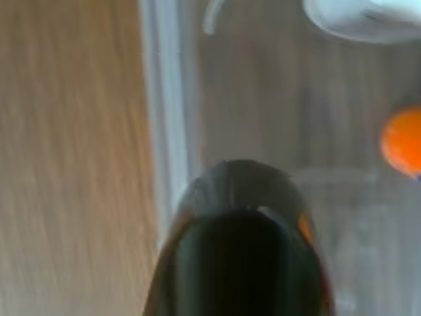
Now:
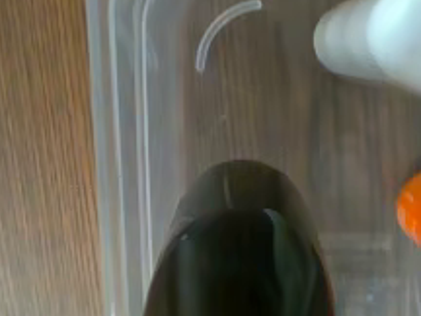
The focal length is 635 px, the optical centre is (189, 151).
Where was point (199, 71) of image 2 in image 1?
[209, 35]
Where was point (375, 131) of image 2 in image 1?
[356, 81]
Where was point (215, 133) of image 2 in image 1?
[220, 89]
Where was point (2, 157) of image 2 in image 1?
[35, 117]
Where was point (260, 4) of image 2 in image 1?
out of view
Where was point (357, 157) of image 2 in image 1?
[342, 104]
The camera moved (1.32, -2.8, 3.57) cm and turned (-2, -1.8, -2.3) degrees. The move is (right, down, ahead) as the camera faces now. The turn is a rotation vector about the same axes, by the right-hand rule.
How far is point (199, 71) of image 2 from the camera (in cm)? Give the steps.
Match in image 1: (209, 35)
Lens distortion: small
With the camera's turn undone = (209, 35) rotated by (2, 1.8, 2.3) degrees = (234, 13)
Shift in y = 13 − 71 = -58 px
Pixels from centre = 13 − 151 = -138 px
Depth = (focal length × move down − pixels from centre × move ahead) / shift = (635 × (-2.8) − (-138) × 3.57) / (-58) = (-1778 − (-492.66)) / (-58) = -1285.34 / (-58) = 22.2 cm
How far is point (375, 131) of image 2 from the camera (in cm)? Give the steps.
Match in image 1: (356, 81)
Lens distortion: small
With the camera's turn undone = (356, 81) rotated by (2, 1.8, 2.3) degrees = (381, 65)
Shift in y = 65 − 131 = -66 px
Pixels from centre = 65 − 151 = -86 px
Depth = (focal length × move down − pixels from centre × move ahead) / shift = (635 × (-2.8) − (-86) × 3.57) / (-66) = (-1778 − (-307.02)) / (-66) = -1470.98 / (-66) = 22.3 cm
